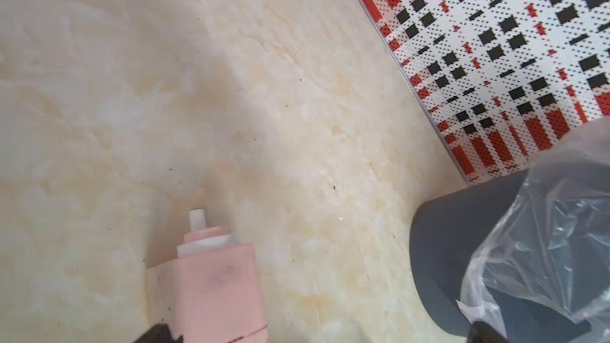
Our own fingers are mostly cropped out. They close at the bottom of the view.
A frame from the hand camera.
> Should the jaws be shifted right to match up with the pink sharpener at 216,298? True or false?
False
